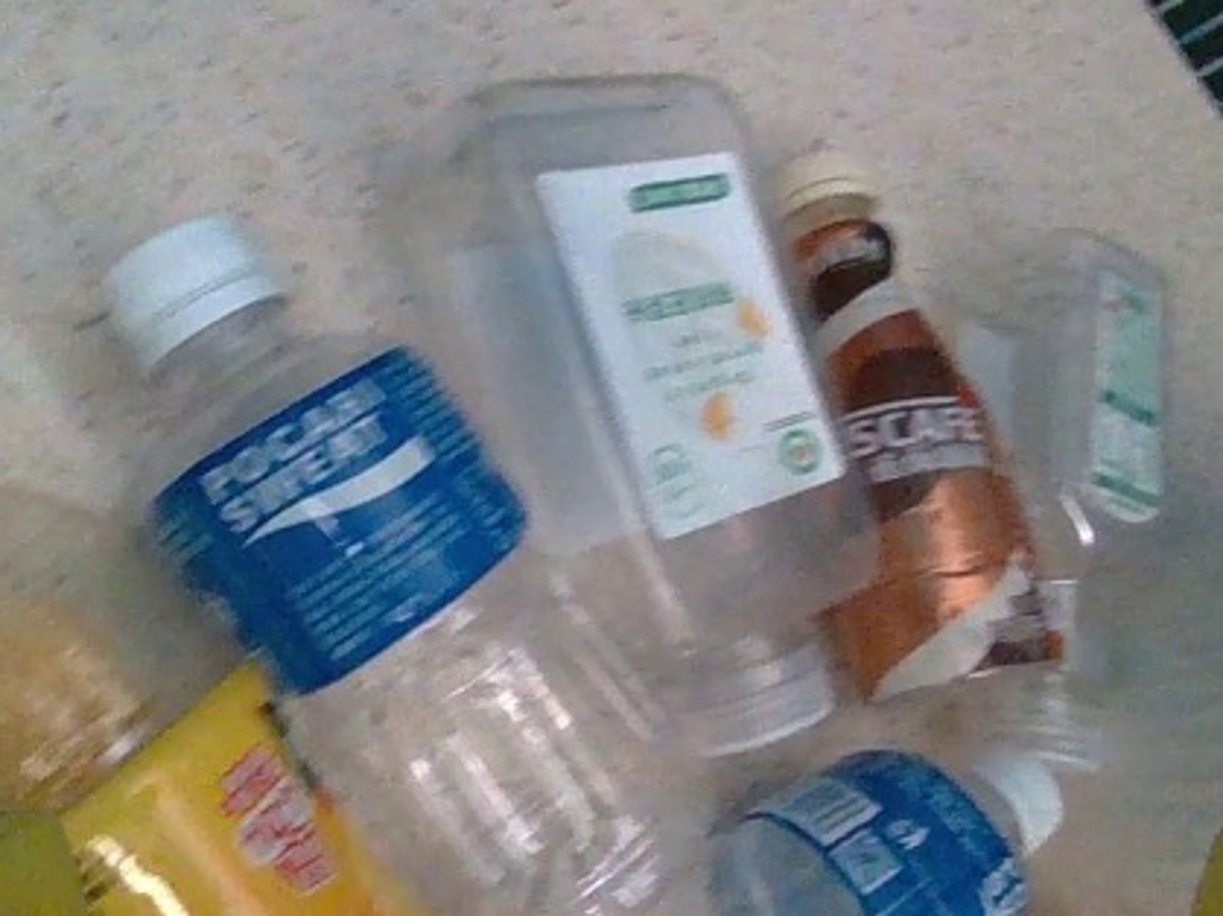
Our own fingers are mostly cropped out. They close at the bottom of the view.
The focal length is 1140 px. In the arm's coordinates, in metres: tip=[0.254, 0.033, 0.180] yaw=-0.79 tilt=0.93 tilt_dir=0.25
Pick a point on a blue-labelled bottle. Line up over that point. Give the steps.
Blue-labelled bottle: at (342, 523)
Where the gripper would land: (247, 832)
Gap right in the picture ≈ 0.011 m
Gap up in the picture ≈ 0.052 m
Picture right, in the arm's axes = (cos(yaw), sin(yaw)) = (cos(-0.79), sin(-0.79)) = (0.704, -0.710)
Picture up, in the arm's axes = (-sin(yaw), cos(yaw)) = (0.710, 0.704)
Move = gap right * picture right + gap up * picture up = 0.011 * (0.704, -0.710) + 0.052 * (0.710, 0.704) = (0.045, 0.029) m
Goal = tip + move = (0.254, 0.033) + (0.045, 0.029) = (0.299, 0.062) m
Distance to move = sqrt(0.045^2 + 0.029^2) = 0.054 m
Already lined up (within 0.02 m)? 0.054 >= 0.02, so no
